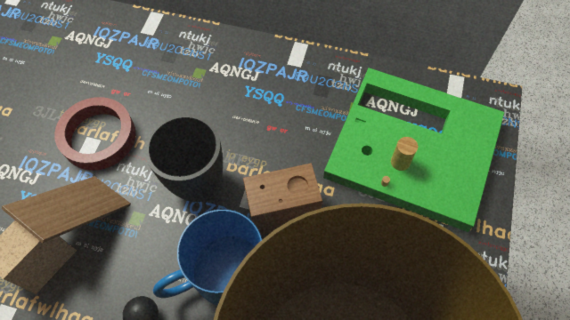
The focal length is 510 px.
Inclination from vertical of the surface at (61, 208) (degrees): 46
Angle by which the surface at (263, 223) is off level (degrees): 90
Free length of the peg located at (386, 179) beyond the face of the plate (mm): 12
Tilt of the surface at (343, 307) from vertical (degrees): 90
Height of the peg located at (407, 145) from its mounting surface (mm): 45
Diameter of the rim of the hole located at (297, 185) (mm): 25
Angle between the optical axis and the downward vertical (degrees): 27
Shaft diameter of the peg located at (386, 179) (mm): 9
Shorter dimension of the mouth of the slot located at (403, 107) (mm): 40
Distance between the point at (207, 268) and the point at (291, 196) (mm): 140
